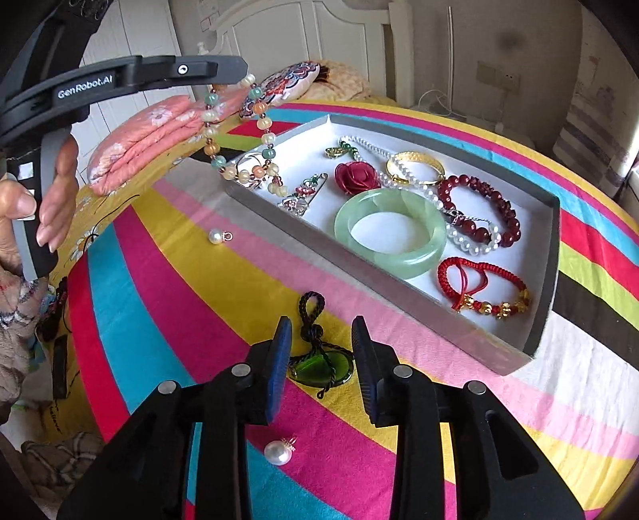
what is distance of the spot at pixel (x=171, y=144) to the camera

952 millimeters

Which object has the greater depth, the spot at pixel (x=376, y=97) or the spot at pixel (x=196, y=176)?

The spot at pixel (x=376, y=97)

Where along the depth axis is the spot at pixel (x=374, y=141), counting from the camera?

262 millimeters

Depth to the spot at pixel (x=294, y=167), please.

256 millimeters

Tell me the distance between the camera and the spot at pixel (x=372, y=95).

873 millimeters

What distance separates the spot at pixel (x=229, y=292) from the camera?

167 millimeters

